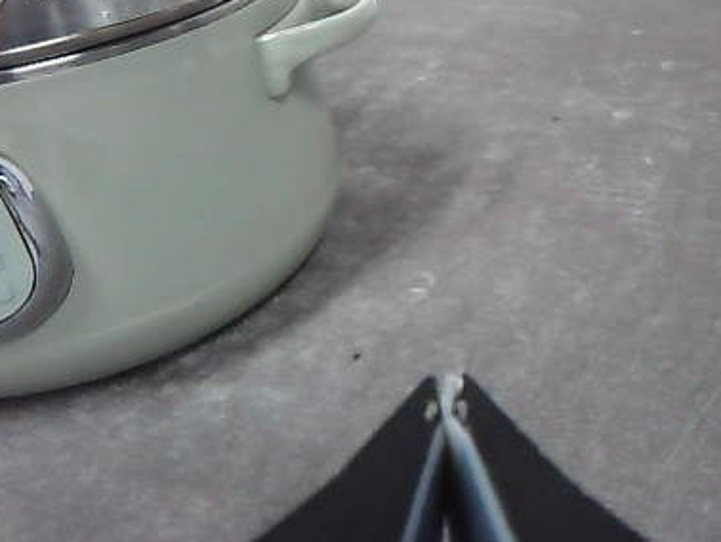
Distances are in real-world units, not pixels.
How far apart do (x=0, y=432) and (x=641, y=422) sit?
239 mm

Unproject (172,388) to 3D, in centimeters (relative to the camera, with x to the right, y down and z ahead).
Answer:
(-7.4, 4.6, 35.3)

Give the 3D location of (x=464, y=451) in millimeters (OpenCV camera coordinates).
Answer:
(13, 22, 105)

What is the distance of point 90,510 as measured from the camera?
306 millimetres

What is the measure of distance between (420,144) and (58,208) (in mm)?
258

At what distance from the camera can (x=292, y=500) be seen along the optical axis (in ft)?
0.97

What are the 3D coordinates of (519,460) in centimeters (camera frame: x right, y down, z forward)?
(1.9, 2.2, 10.1)

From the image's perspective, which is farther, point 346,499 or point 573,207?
point 573,207

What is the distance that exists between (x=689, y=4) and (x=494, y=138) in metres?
0.26

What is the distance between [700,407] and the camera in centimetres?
29.6

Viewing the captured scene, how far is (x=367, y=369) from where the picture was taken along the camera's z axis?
0.34 metres

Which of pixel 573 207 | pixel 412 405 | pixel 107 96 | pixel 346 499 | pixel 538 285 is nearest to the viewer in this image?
pixel 346 499

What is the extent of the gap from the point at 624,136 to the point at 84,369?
312mm

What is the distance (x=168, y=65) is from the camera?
11.77 inches

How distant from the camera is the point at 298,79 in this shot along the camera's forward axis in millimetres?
346

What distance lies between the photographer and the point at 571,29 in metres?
0.64

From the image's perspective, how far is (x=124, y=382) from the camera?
361 mm

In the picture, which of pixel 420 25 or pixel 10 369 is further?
pixel 420 25

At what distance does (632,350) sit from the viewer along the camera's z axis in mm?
326

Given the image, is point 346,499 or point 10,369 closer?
point 346,499

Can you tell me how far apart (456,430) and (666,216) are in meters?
0.32

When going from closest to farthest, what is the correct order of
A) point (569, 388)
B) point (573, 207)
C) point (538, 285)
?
point (569, 388) → point (538, 285) → point (573, 207)

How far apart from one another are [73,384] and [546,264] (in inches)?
8.09
